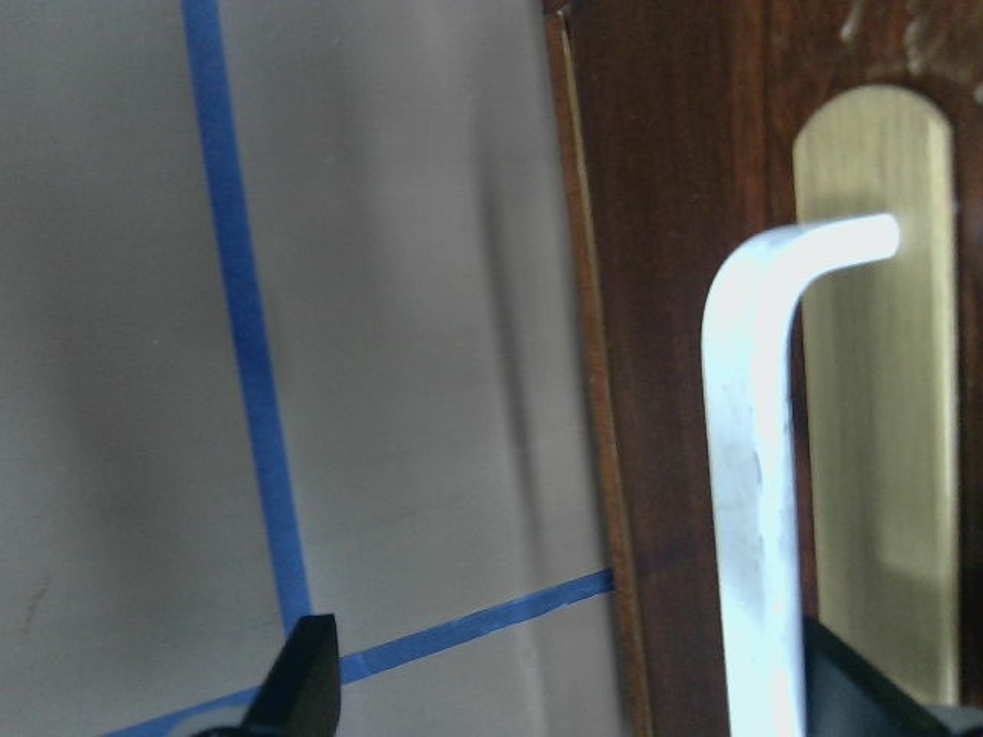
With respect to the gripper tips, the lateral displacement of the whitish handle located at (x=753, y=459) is 1.3 in right.
